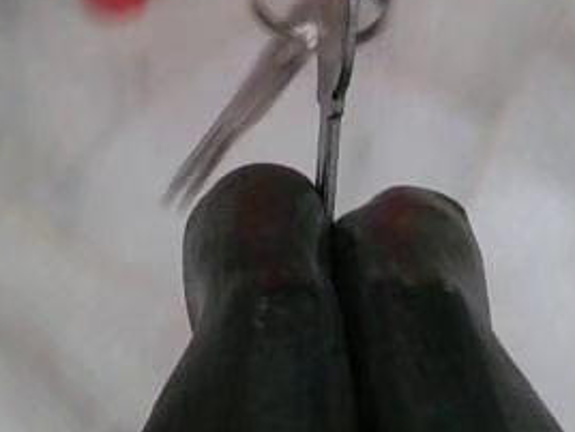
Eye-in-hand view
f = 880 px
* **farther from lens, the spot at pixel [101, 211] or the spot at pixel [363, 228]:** spot at pixel [101, 211]
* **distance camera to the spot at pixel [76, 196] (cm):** 77.4
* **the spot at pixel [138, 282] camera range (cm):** 74.3
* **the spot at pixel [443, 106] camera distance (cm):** 82.5
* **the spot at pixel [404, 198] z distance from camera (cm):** 8.8
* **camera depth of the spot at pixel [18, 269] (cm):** 74.4
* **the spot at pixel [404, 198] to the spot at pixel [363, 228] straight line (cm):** 0.7
